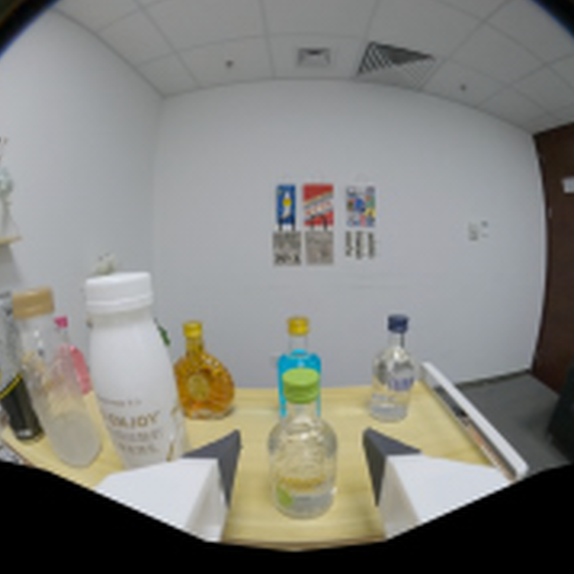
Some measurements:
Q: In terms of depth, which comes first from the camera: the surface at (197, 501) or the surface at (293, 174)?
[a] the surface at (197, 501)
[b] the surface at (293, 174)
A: [a] the surface at (197, 501)
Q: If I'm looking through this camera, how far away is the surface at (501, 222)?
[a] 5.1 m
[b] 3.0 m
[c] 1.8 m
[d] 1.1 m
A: [c] 1.8 m
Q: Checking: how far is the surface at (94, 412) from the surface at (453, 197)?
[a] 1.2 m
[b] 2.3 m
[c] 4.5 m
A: [b] 2.3 m
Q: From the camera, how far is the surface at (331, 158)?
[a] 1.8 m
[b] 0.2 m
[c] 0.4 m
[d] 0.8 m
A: [a] 1.8 m
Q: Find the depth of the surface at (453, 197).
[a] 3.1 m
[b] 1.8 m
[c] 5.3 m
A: [b] 1.8 m
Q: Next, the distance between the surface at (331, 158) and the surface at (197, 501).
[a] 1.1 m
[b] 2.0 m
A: [b] 2.0 m
